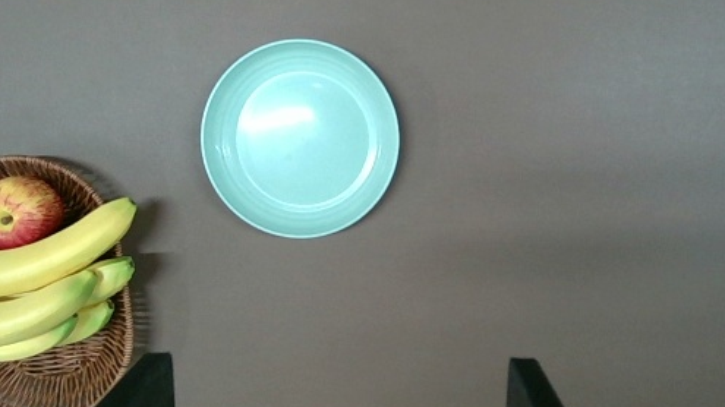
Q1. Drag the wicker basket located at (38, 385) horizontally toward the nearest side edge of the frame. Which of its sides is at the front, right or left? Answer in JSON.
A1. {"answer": "left"}

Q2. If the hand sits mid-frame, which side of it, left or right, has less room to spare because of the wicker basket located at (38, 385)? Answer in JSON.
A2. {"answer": "left"}

